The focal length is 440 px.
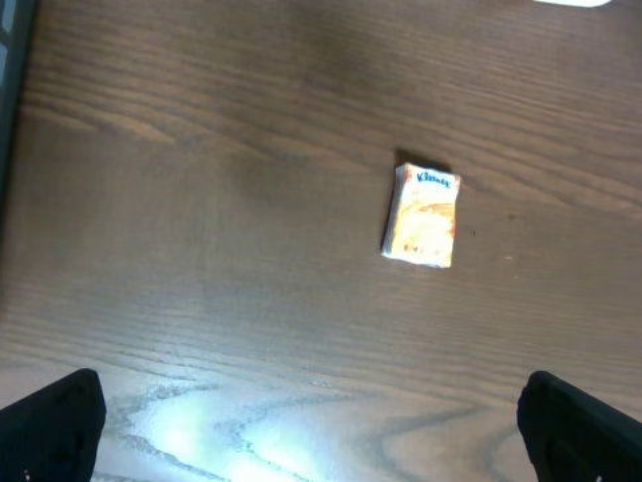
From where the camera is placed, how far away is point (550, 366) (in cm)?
38.0

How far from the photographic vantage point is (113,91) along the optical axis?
334 millimetres

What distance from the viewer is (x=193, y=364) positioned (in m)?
0.33

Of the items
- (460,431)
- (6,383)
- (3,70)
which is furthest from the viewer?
(460,431)

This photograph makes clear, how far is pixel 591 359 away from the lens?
15.21 inches

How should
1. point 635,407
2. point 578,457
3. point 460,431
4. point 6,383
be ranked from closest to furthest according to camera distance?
point 578,457, point 6,383, point 460,431, point 635,407

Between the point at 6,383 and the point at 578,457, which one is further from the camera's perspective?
the point at 6,383

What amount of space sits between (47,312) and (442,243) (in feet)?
0.99

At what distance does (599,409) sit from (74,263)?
341 millimetres

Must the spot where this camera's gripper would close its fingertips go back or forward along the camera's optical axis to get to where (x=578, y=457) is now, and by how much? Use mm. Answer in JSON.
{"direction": "back", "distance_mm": 18}

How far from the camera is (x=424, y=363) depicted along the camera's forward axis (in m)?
0.36

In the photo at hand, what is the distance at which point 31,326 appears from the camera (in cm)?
31.5

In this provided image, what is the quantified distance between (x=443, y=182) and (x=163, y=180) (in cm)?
21.7

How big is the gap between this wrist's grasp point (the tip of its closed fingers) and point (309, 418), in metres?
0.27

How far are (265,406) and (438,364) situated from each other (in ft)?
0.48

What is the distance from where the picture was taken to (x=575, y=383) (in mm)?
382

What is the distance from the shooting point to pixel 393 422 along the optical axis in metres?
0.35

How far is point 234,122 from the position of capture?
347 millimetres

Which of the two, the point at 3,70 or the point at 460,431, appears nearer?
the point at 3,70

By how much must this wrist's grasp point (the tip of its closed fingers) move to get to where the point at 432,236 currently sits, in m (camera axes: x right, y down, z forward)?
(0.089, -0.037, 0.242)

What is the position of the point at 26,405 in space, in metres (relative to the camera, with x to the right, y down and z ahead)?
(-0.051, 0.028, 0.073)

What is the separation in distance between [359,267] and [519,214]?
0.497ft

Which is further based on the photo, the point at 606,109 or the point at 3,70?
the point at 606,109

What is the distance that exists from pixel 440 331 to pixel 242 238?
0.18m

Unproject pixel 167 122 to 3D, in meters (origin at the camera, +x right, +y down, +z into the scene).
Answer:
(-0.121, -0.093, 0.339)

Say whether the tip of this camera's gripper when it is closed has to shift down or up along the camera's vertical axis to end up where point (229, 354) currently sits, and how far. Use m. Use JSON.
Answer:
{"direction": "down", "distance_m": 0.054}

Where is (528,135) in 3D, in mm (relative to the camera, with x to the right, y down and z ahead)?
(185, -93, 388)
